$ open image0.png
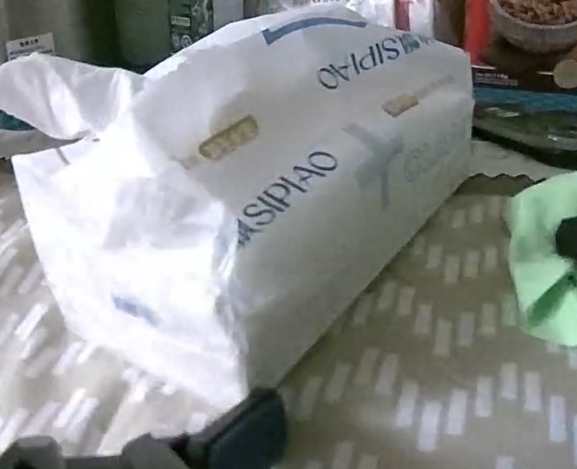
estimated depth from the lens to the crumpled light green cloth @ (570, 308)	0.170 meters
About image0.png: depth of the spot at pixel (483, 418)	0.146 meters
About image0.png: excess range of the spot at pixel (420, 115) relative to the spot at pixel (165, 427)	0.048 meters
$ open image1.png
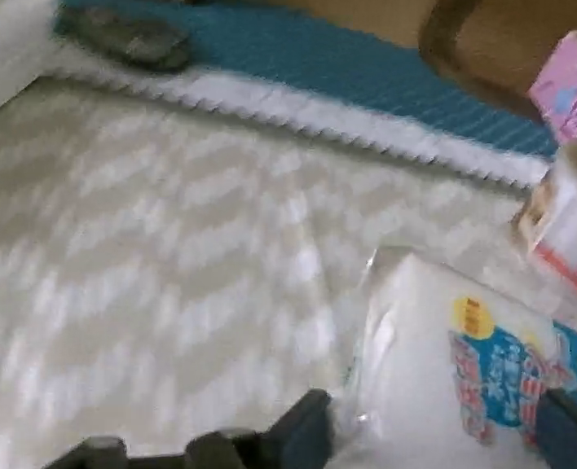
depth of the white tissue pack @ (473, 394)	0.138 meters
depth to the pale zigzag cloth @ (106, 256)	0.199 meters
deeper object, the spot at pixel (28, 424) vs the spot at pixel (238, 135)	The spot at pixel (238, 135)
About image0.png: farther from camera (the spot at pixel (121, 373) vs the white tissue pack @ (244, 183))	The spot at pixel (121, 373)
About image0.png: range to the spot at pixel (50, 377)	0.172 meters
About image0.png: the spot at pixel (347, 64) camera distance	0.193 meters
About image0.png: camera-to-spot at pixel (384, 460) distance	0.140 meters
